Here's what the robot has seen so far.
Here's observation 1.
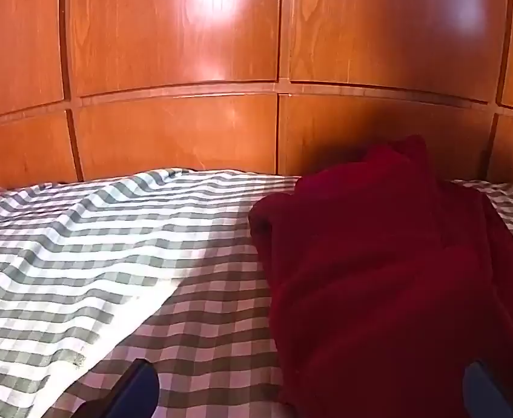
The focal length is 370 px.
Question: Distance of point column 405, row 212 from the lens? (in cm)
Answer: 33.7

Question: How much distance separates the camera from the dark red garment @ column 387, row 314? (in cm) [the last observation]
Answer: 17.7

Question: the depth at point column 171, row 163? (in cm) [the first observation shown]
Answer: 67.0

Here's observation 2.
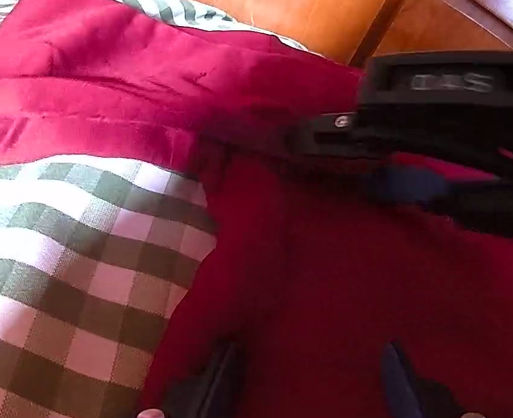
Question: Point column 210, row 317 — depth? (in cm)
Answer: 12.0

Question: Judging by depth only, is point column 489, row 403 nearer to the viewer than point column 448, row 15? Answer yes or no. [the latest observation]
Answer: Yes.

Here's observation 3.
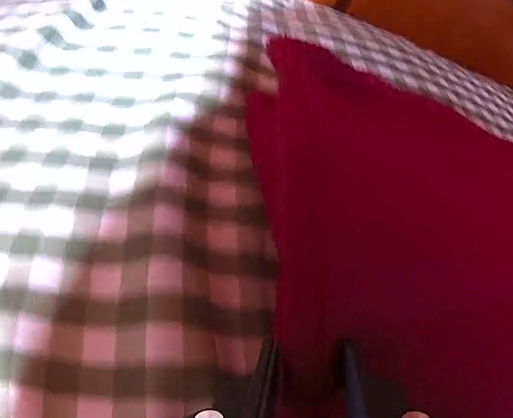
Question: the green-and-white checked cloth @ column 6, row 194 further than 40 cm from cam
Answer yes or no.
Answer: No.

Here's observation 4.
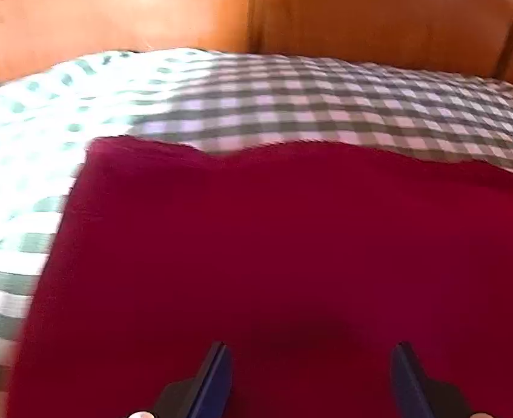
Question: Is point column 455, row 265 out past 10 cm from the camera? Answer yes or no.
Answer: Yes.

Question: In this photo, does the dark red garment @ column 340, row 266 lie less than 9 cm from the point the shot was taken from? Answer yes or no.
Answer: No.

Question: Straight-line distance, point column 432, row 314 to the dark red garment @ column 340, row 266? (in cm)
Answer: 4.6

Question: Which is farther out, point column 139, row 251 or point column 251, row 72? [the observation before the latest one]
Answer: point column 251, row 72

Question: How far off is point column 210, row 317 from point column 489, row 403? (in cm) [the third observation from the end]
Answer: 11.3

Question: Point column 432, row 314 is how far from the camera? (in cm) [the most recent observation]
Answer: 14.3

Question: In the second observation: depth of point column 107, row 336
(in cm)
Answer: 10.3

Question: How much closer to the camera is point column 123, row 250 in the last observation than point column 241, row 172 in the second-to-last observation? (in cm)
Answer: 4.8

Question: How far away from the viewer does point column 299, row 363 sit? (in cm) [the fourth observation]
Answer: 13.0

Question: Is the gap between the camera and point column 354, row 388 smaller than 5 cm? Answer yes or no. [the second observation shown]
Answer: No.

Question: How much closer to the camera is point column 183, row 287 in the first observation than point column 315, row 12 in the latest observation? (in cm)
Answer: 10.2

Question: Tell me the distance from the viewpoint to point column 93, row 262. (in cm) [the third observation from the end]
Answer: 11.9

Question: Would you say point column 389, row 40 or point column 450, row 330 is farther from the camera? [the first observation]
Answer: point column 389, row 40

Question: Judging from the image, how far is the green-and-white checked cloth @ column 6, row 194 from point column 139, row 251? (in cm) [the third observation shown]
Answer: 8.5

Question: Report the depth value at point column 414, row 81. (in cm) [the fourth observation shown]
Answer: 37.4

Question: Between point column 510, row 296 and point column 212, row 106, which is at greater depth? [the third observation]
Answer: point column 212, row 106

